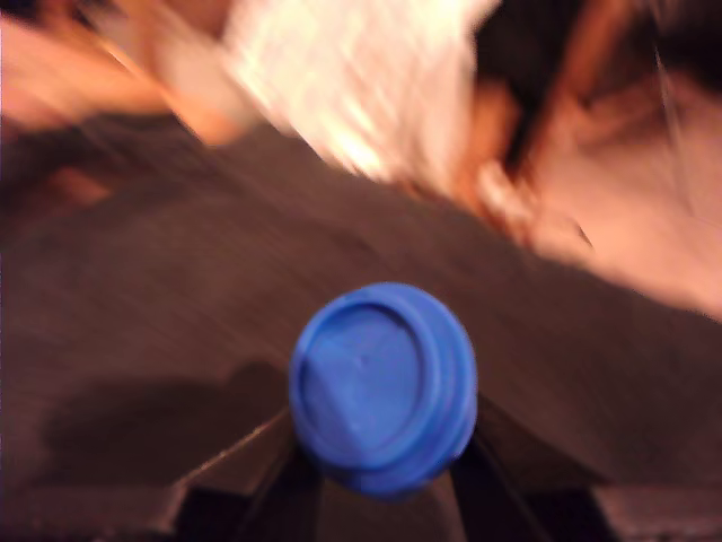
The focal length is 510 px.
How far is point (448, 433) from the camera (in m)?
0.08
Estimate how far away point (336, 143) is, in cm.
59.3
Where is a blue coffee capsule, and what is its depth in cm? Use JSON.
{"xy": [384, 390], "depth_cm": 8.2}
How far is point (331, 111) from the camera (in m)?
0.59
